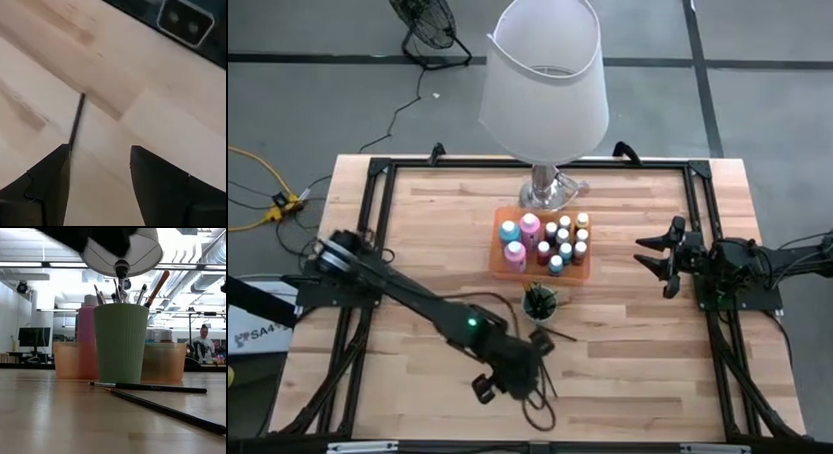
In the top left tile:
Estimate how much forward motion is left before the fingertips draw even with the loose brush at pixel (74, 125). Reply in plain English.
The loose brush at pixel (74, 125) lies ahead of the gripper tips, along the gripper axis, by 0.118m.
am I lined up on the loose brush at pixel (74, 125) to within 0.021m
Answer yes or no.
No.
